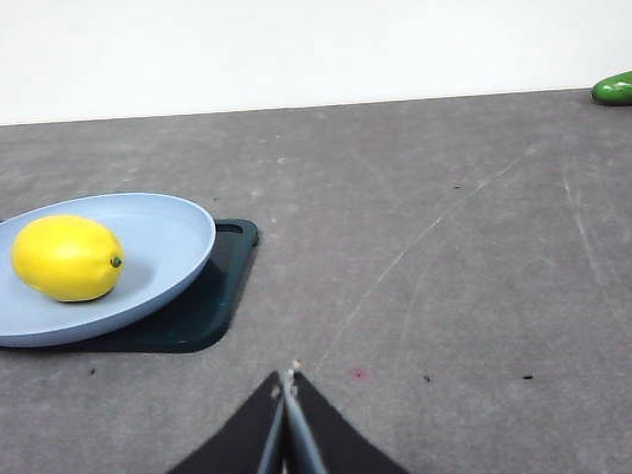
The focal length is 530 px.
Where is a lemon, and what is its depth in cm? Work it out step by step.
Position in the image: (67, 257)
Edges: (11, 258), (122, 258)
Span in pixels = 122 - 11 = 111 px
True span ≈ 7.2 cm
Depth = focal length * true span / span in pixels = 530 * 7.2 / 111 = 34.4 cm
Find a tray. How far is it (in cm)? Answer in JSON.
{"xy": [194, 322], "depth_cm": 34.4}
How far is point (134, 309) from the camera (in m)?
0.317
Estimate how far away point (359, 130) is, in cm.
64.4
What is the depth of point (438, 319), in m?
0.334
